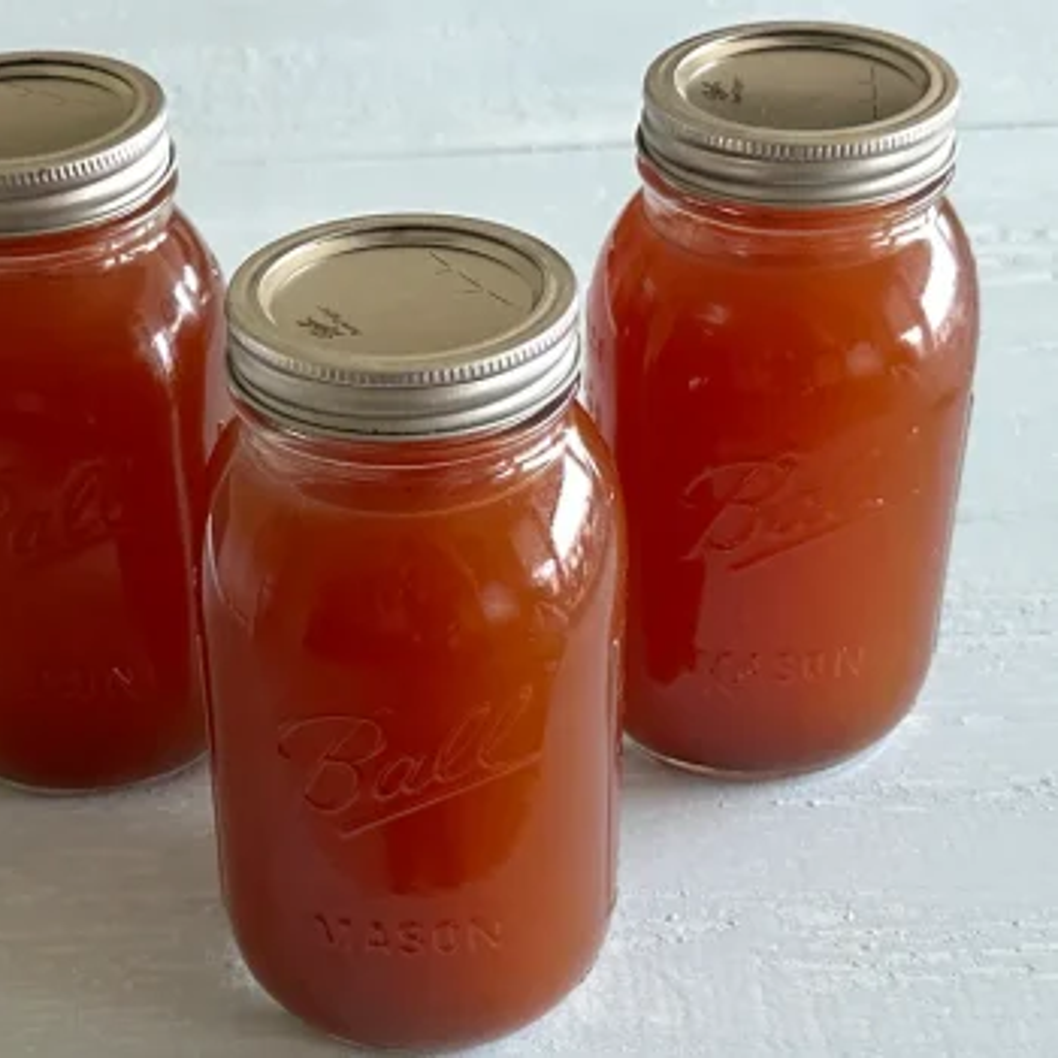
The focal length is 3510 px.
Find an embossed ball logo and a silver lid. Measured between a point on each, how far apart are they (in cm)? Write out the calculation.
Embossed ball logo: at (406, 772), depth: about 77.1 cm
Silver lid: at (403, 327), depth: about 75.5 cm
Difference across the image: about 9.7 cm
Depth difference = 77.1 - 75.5 = 1.6 cm
Distance = sqrt(difference across the image^2 + depth difference^2) = sqrt(9.7^2 + 1.6^2) = 9.8 cm
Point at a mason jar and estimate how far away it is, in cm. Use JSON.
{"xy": [784, 388], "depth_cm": 82.9}
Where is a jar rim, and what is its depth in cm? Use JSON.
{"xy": [799, 116], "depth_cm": 82.9}
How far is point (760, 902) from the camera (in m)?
0.85
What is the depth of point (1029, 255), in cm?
112.5
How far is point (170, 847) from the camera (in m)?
0.88
